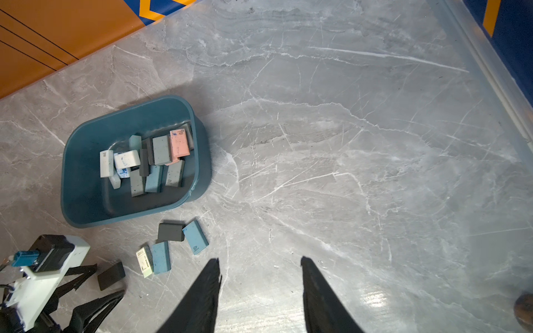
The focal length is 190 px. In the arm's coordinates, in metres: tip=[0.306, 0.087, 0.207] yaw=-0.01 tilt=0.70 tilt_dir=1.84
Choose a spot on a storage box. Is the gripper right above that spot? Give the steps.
Storage box: pixel (86, 187)
Spot straight below the gripper: (290, 226)
Gap right in the image: about -0.355 m
Gap up in the image: about 0.052 m
Image right, in the arm's axes = (cos(yaw), sin(yaw)) = (cos(-0.01), sin(-0.01)) = (1.000, -0.010)
Image up, in the arm's axes = (-sin(yaw), cos(yaw)) = (0.010, 1.000)
Move = gap right * image right + gap up * image up = -0.355 * (1.000, -0.010) + 0.052 * (0.010, 1.000) = (-0.354, 0.056) m
Target = tip + move = (0.306, 0.087) + (-0.354, 0.056) = (-0.048, 0.143) m
Length of the move = sqrt((-0.354)^2 + 0.056^2) = 0.358 m
Lined up (within 0.02 m)? 0.358 >= 0.02, so no
